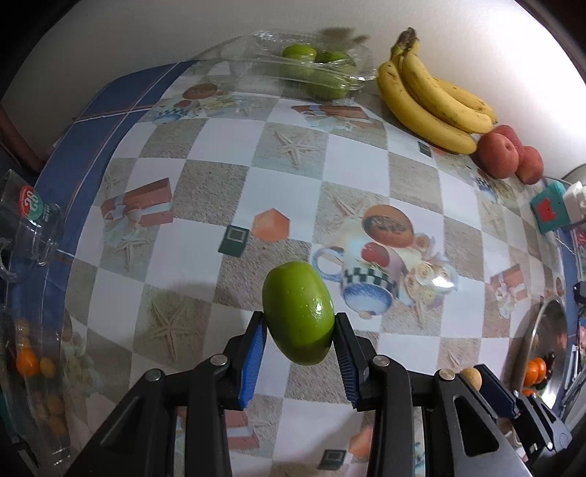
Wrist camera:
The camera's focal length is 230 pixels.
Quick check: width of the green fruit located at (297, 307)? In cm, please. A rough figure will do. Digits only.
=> 3
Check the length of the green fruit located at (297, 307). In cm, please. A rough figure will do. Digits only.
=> 5
